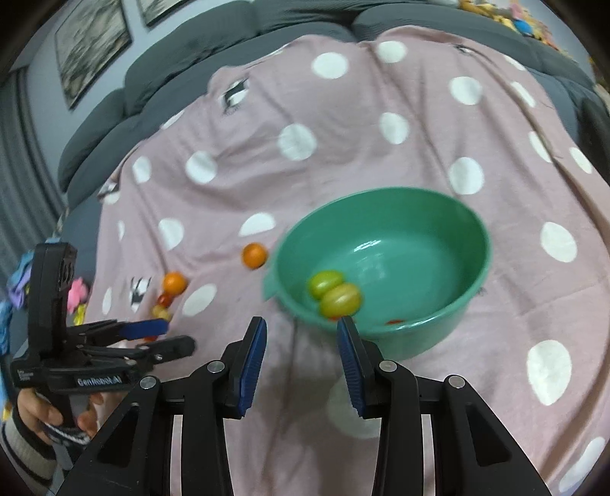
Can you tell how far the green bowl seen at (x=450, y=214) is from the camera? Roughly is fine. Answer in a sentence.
In camera coordinates, the green bowl seen at (x=450, y=214) has a depth of 212 mm.
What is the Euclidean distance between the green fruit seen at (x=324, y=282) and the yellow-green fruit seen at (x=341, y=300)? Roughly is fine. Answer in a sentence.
A string stretched from the green fruit seen at (x=324, y=282) to the yellow-green fruit seen at (x=341, y=300) would measure 34 mm.
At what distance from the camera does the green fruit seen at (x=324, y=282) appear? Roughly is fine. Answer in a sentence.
Looking through the camera, the green fruit seen at (x=324, y=282) is about 250 mm away.
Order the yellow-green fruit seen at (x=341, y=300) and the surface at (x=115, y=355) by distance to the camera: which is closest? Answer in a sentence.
Of the yellow-green fruit seen at (x=341, y=300) and the surface at (x=115, y=355), nearest the camera position is the surface at (x=115, y=355).
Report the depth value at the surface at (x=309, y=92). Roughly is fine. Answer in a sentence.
The distance between the camera and the surface at (x=309, y=92) comes out to 344 mm.
